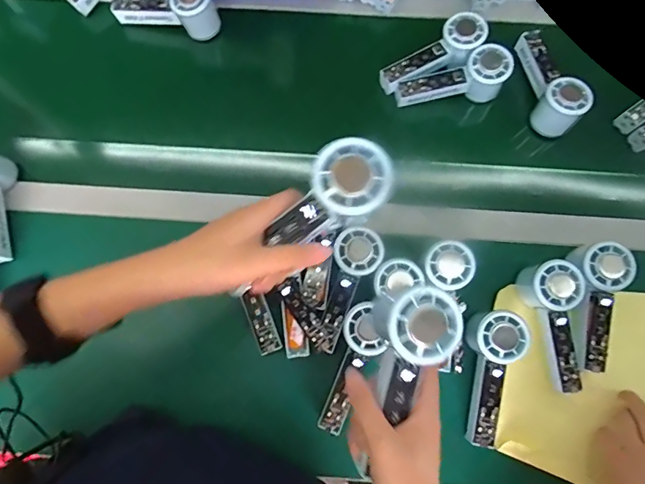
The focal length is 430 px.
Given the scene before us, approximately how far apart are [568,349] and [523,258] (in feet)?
0.394

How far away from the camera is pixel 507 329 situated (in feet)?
1.577

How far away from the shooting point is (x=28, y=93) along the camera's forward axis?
3.021 ft

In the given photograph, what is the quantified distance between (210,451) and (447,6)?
2.217 feet

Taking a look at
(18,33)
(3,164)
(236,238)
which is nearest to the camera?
(236,238)

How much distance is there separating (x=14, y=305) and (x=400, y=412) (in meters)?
0.275

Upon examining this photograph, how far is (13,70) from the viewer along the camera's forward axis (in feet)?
2.913

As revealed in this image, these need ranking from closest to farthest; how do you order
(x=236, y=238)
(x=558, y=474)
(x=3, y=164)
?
(x=236, y=238)
(x=558, y=474)
(x=3, y=164)

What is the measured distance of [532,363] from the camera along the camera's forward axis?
0.521m

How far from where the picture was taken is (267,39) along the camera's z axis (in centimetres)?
70.9

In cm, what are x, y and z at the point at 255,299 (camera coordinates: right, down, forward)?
(-8.0, 6.8, 51.4)

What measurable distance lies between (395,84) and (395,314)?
391mm

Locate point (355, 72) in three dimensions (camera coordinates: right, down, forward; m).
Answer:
(0.057, -0.297, 0.752)

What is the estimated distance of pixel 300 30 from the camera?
0.702m

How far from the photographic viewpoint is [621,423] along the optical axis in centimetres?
48.1

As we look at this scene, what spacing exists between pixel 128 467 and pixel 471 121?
631 mm

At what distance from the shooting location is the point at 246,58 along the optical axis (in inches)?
28.70

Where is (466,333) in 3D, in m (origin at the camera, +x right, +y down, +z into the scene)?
(0.176, 0.112, 0.526)

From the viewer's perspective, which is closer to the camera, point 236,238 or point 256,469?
point 236,238

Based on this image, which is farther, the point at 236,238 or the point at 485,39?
the point at 485,39

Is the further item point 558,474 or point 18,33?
point 18,33

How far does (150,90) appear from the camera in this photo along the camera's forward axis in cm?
80.7

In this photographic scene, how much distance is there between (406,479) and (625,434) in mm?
326
